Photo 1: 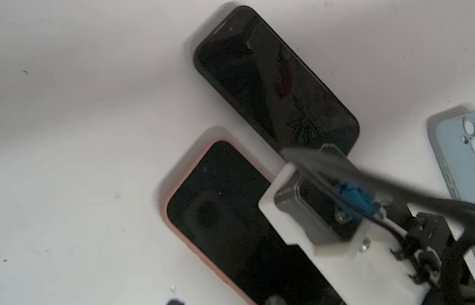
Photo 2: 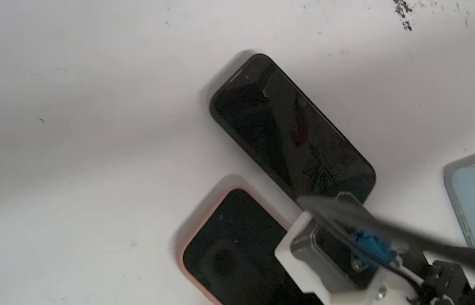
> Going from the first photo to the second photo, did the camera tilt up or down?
up
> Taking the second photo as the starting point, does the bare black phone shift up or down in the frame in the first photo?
up
